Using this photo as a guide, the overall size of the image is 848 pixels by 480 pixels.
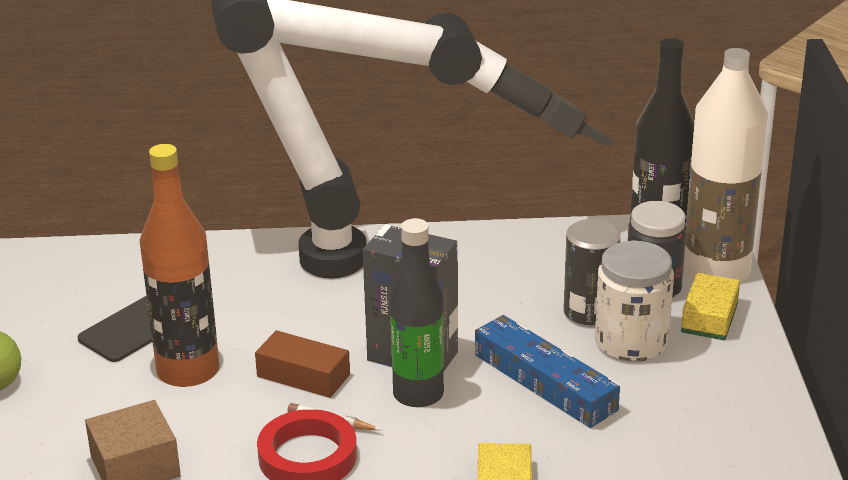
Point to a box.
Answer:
(547, 371)

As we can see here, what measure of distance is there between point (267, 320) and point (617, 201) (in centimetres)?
155.3

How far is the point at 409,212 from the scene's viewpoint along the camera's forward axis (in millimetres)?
3468

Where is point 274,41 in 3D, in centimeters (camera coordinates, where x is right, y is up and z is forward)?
(-18.0, 23.9, 198.5)

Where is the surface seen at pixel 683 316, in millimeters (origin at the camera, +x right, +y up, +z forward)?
(318, -94, 2024)

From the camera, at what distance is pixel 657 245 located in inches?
80.39

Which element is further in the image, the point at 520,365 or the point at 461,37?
the point at 461,37

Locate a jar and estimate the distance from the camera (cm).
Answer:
[634, 301], 193.5 cm

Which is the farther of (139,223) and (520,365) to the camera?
(139,223)

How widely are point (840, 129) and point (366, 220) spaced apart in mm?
1561

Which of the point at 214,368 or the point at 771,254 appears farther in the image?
the point at 771,254

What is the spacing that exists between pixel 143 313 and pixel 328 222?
0.260 metres

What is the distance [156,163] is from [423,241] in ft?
1.009

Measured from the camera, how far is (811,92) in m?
2.144

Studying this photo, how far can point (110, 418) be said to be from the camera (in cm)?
182.7

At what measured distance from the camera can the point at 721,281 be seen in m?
2.067

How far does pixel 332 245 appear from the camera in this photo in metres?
2.142

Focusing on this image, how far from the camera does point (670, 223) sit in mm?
2040

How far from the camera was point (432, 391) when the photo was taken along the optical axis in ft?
6.287
